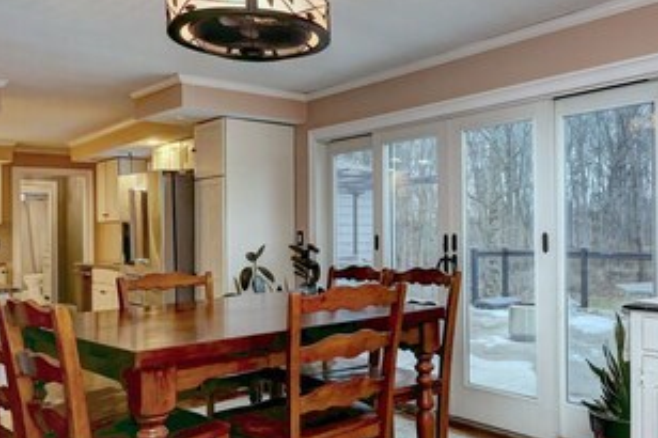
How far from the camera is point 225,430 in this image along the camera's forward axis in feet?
7.09

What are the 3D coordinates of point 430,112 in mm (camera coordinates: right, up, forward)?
(699, 716, 4219)

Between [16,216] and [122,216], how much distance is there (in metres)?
2.12

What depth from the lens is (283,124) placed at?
18.1 ft

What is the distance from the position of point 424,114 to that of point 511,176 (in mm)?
832

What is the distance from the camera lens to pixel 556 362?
345cm

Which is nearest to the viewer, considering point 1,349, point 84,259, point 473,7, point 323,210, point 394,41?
point 1,349

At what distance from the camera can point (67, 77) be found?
5072mm

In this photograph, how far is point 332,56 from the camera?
4.32 meters

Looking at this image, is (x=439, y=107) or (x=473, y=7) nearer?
(x=473, y=7)

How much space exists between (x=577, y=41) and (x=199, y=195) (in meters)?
3.41

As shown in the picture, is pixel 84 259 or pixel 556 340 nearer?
pixel 556 340

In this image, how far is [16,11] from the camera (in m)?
3.66

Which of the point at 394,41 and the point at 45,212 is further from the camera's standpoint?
the point at 45,212

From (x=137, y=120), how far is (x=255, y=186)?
4.27 ft

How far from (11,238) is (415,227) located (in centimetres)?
576

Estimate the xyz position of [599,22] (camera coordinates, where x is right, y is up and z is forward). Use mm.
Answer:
(1437, 1048, 3179)

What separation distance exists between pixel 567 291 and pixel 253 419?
2002mm

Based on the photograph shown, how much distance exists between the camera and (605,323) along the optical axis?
326cm

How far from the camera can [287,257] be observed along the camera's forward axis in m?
5.56

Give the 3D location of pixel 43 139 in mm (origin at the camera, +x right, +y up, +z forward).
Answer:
(-3147, 892, 8061)

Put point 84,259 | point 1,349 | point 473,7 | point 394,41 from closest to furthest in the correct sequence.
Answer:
point 1,349 < point 473,7 < point 394,41 < point 84,259

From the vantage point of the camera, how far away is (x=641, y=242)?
308cm
